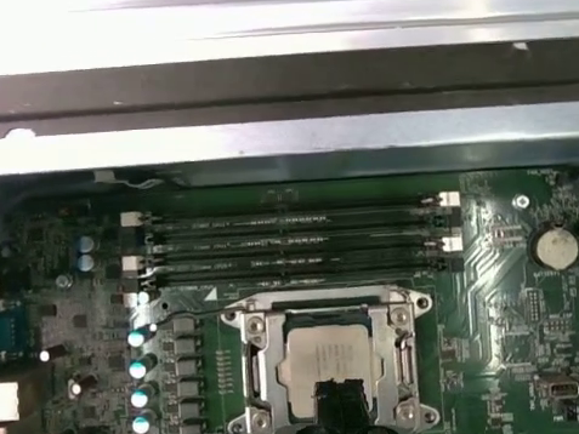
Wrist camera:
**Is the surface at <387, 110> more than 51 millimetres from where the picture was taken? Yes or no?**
yes

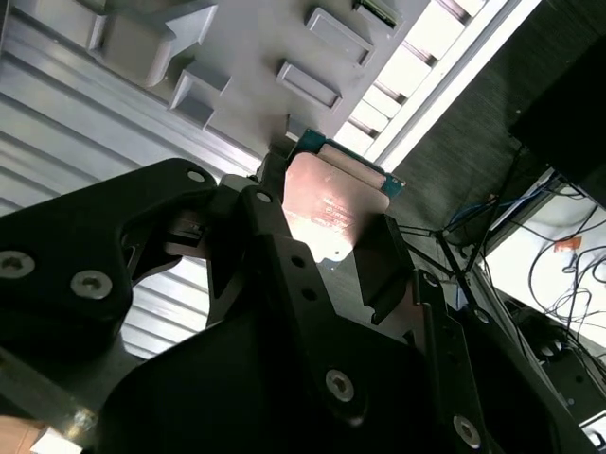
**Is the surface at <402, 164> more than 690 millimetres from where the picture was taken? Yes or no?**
yes

